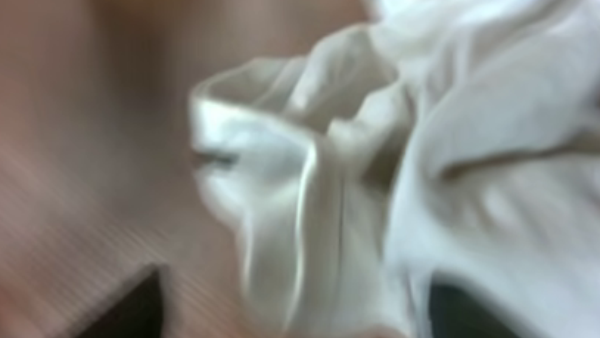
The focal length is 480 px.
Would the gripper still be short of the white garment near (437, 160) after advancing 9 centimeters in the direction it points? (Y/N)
Y
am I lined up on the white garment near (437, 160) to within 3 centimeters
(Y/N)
N
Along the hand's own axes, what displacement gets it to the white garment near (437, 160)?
6.3 centimeters to the right / 4.7 centimeters down / 13.2 centimeters forward
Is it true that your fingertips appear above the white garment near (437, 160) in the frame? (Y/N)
N
